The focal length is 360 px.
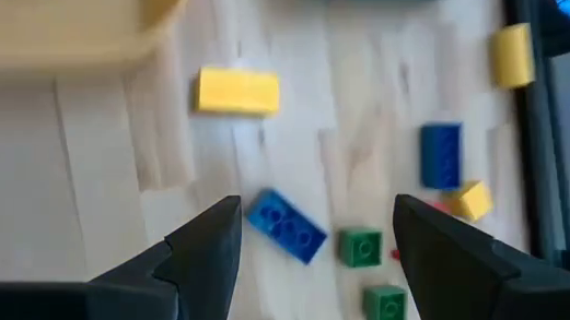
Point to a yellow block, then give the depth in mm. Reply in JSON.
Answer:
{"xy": [239, 92], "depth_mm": 263}

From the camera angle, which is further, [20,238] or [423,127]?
[423,127]

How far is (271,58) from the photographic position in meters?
0.302

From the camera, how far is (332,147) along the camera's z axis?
32.2 centimetres

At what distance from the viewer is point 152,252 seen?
0.231ft

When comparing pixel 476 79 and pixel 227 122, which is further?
pixel 476 79

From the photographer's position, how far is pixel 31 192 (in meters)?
0.244

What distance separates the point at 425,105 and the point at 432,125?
25mm

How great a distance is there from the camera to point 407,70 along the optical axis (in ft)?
1.145

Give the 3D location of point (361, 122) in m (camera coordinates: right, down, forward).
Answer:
(0.071, -0.035, 0.333)

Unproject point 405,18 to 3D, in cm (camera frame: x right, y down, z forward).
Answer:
(11.8, -14.0, 34.7)

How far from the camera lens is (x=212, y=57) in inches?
11.22

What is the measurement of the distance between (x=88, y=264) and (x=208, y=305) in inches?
8.87

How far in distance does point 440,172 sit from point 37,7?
0.352m

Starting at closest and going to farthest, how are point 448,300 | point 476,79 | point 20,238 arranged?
point 448,300 → point 20,238 → point 476,79

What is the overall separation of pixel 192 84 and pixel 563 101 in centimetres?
189.5

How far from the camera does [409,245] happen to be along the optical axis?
94 mm

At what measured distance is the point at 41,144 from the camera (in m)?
0.246
